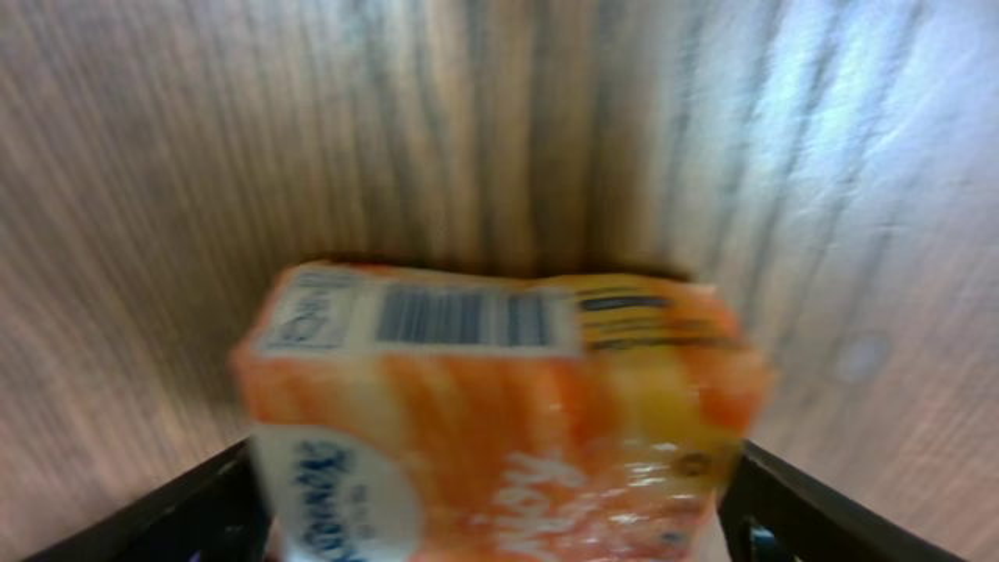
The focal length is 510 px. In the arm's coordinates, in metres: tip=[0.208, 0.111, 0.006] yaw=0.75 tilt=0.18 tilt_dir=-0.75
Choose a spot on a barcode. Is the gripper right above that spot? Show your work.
Barcode: pixel (431, 314)
Where the gripper would land: (493, 464)
Gap right in the picture ~ -0.009 m
Gap up in the picture ~ 0.034 m
Picture right, in the arm's axes = (cos(yaw), sin(yaw)) = (cos(0.75), sin(0.75)) = (0.732, 0.682)
Picture up, in the arm's axes = (-sin(yaw), cos(yaw)) = (-0.682, 0.732)
Move = gap right * picture right + gap up * picture up = -0.009 * (0.732, 0.682) + 0.034 * (-0.682, 0.732) = (-0.030, 0.019) m
Target = tip + move = (0.208, 0.111) + (-0.030, 0.019) = (0.178, 0.130) m
Distance to move = sqrt((-0.030)**2 + 0.019**2) = 0.036 m
Lined up (within 0.02 m)? 0.036 >= 0.02, so no
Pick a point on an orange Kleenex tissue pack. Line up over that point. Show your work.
Orange Kleenex tissue pack: pixel (504, 419)
Where the gripper would land: (493, 464)
Gap right in the picture ~ 0.002 m
Gap up in the picture ~ 0.027 m
Picture right, in the arm's axes = (cos(yaw), sin(yaw)) = (cos(0.75), sin(0.75)) = (0.732, 0.682)
Picture up, in the arm's axes = (-sin(yaw), cos(yaw)) = (-0.682, 0.732)
Move = gap right * picture right + gap up * picture up = 0.002 * (0.732, 0.682) + 0.027 * (-0.682, 0.732) = (-0.017, 0.021) m
Target = tip + move = (0.208, 0.111) + (-0.017, 0.021) = (0.191, 0.132) m
Distance to move = sqrt((-0.017)**2 + 0.021**2) = 0.027 m
Lined up already (within 0.02 m)? 0.027 >= 0.02, so no
